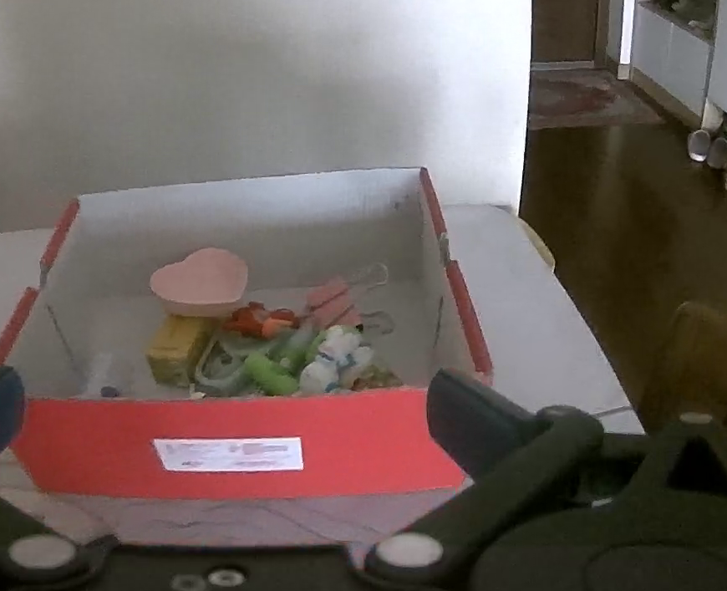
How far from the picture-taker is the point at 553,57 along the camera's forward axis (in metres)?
2.718

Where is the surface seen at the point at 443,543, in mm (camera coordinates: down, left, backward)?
(29, -10, -69)

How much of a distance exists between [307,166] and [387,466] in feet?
3.295

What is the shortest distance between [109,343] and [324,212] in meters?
0.196

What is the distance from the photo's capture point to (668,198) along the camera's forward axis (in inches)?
76.69

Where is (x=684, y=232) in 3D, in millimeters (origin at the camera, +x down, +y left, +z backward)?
(-166, -1042, -1800)

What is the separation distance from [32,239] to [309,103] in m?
0.722

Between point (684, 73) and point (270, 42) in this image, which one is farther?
point (684, 73)

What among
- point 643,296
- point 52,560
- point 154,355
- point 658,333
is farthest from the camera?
point 643,296

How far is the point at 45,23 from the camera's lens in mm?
973

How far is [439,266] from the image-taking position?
0.392 metres

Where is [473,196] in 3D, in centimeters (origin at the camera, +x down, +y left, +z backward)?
(-21.6, -25.0, -137.2)

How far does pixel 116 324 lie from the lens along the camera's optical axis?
0.472 metres

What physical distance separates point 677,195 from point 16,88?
2.009 m

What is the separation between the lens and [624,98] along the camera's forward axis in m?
2.507

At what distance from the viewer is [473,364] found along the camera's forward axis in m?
0.308

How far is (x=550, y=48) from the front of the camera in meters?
2.687

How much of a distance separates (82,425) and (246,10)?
94.7 cm

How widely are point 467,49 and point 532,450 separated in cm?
118.5

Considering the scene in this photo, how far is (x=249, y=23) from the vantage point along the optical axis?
1.053m

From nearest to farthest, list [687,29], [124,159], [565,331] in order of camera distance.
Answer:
[565,331] < [124,159] < [687,29]

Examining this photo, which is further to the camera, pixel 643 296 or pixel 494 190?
pixel 643 296

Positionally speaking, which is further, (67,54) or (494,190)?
(494,190)
